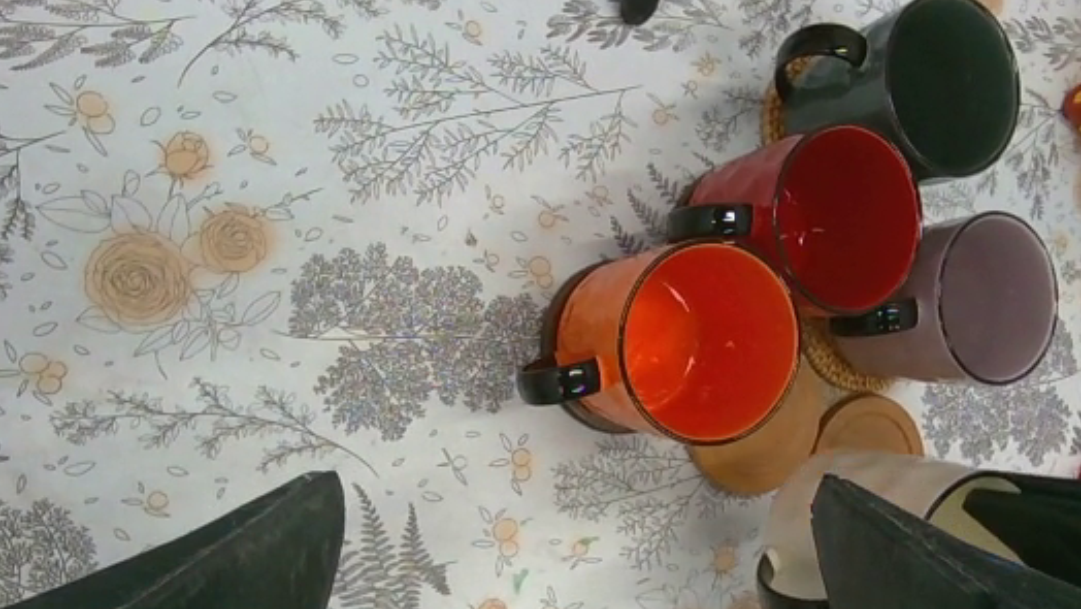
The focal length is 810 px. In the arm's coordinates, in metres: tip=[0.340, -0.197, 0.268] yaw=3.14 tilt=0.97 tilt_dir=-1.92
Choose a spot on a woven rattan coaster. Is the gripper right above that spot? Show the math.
Woven rattan coaster: at (838, 372)
Spot straight below the gripper: (346, 440)
Gap right in the picture ≈ 0.281 m
Gap up in the picture ≈ 0.035 m
Picture right, in the arm's axes = (cos(yaw), sin(yaw)) = (cos(3.14), sin(3.14)) = (-1.000, 0.002)
Picture up, in the arm's axes = (-sin(yaw), cos(yaw)) = (-0.002, -1.000)
Move = gap right × picture right + gap up × picture up = 0.281 × (-1.000, 0.002) + 0.035 × (-0.002, -1.000) = (-0.281, -0.034) m
Target = tip + move = (0.340, -0.197) + (-0.281, -0.034) = (0.059, -0.231) m
Length of the move = √((-0.281)² + (-0.034)²) = 0.283 m
Lined up (within 0.02 m)? 0.283 ≥ 0.02, so no
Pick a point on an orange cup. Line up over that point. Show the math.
Orange cup: at (677, 337)
Spot straight below the gripper: (346, 440)
Gap right in the picture ≈ 0.164 m
Gap up in the picture ≈ 0.051 m
Picture right, in the arm's axes = (cos(yaw), sin(yaw)) = (cos(3.14), sin(3.14)) = (-1.000, 0.002)
Picture up, in the arm's axes = (-sin(yaw), cos(yaw)) = (-0.002, -1.000)
Move = gap right × picture right + gap up × picture up = 0.164 × (-1.000, 0.002) + 0.051 × (-0.002, -1.000) = (-0.164, -0.051) m
Target = tip + move = (0.340, -0.197) + (-0.164, -0.051) = (0.176, -0.248) m
Length of the move = √((-0.164)² + (-0.051)²) = 0.172 m
Lined up before the move (within 0.02 m)? 0.172 ≥ 0.02, so no
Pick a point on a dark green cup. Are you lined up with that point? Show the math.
Dark green cup: at (925, 79)
Spot straight below the gripper: (346, 440)
Gap right in the picture ≈ 0.266 m
Gap up in the picture ≈ 0.179 m
Picture right, in the arm's axes = (cos(yaw), sin(yaw)) = (cos(3.14), sin(3.14)) = (-1.000, 0.002)
Picture up, in the arm's axes = (-sin(yaw), cos(yaw)) = (-0.002, -1.000)
Move = gap right × picture right + gap up × picture up = 0.266 × (-1.000, 0.002) + 0.179 × (-0.002, -1.000) = (-0.266, -0.178) m
Target = tip + move = (0.340, -0.197) + (-0.266, -0.178) = (0.074, -0.375) m
Length of the move = √((-0.266)² + (-0.178)²) = 0.320 m
Lined up (within 0.02 m)? 0.320 ≥ 0.02, so no
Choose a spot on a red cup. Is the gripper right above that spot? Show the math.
Red cup: at (824, 203)
Spot straight below the gripper: (346, 440)
Gap right in the picture ≈ 0.238 m
Gap up in the picture ≈ 0.123 m
Picture right, in the arm's axes = (cos(yaw), sin(yaw)) = (cos(3.14), sin(3.14)) = (-1.000, 0.002)
Picture up, in the arm's axes = (-sin(yaw), cos(yaw)) = (-0.002, -1.000)
Move = gap right × picture right + gap up × picture up = 0.238 × (-1.000, 0.002) + 0.123 × (-0.002, -1.000) = (-0.238, -0.123) m
Target = tip + move = (0.340, -0.197) + (-0.238, -0.123) = (0.102, -0.320) m
Length of the move = √((-0.238)² + (-0.123)²) = 0.268 m
Lined up (within 0.02 m)? 0.268 ≥ 0.02, so no
